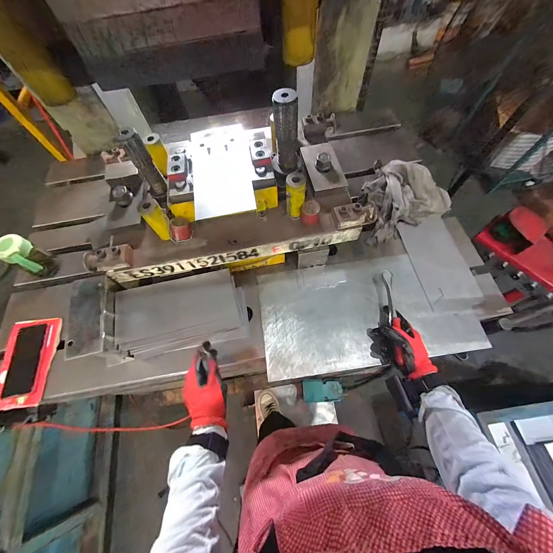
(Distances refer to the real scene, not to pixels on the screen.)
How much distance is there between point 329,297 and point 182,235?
374mm

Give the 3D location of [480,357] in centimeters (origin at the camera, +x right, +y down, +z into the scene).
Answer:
(124.4, 49.2, 153.2)

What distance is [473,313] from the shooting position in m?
0.604

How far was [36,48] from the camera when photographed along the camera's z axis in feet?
0.852

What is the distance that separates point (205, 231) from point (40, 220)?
0.635 meters

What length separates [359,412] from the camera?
1.240m

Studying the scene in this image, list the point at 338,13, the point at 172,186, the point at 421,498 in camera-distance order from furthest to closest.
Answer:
1. the point at 338,13
2. the point at 172,186
3. the point at 421,498

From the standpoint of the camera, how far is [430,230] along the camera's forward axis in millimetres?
705

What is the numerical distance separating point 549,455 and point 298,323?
3.958ft

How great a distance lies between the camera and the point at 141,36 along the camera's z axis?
0.942 ft

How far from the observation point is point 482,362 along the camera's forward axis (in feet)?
5.010

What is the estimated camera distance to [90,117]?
814mm

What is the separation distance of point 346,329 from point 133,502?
5.176ft

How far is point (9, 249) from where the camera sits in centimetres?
59.9

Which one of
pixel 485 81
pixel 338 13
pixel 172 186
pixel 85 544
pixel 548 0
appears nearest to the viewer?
pixel 172 186

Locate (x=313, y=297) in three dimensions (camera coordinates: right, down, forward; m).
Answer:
(0.092, 0.053, 0.627)

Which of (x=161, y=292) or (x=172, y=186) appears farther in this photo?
(x=161, y=292)

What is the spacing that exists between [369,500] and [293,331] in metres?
0.381

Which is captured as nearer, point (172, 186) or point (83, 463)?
point (172, 186)

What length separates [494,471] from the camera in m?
0.334

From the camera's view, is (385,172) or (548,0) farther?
(548,0)

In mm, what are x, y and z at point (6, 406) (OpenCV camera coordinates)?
(-611, 294, 572)

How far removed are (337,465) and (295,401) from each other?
91.2 centimetres
